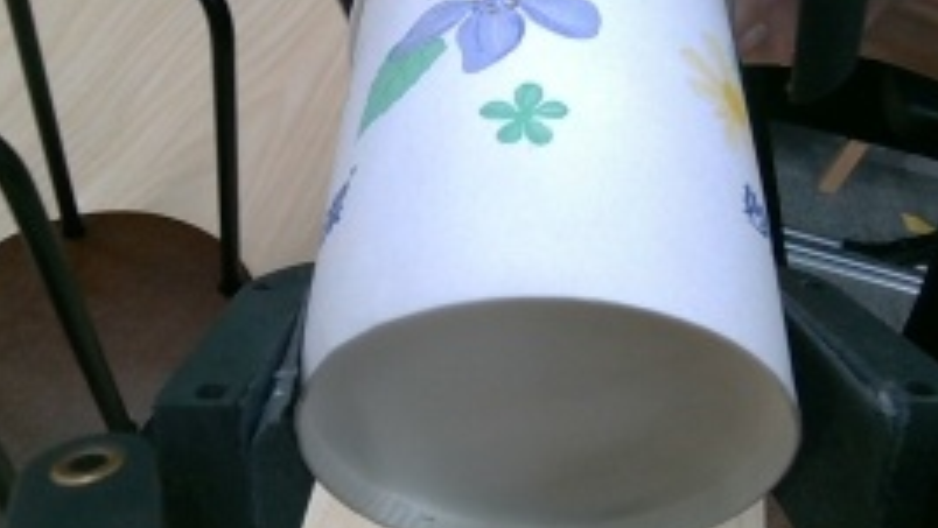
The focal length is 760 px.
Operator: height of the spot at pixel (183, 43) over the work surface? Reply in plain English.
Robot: It's 0.000m up.
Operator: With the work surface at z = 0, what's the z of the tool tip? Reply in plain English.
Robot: The tips are 0.137m up.
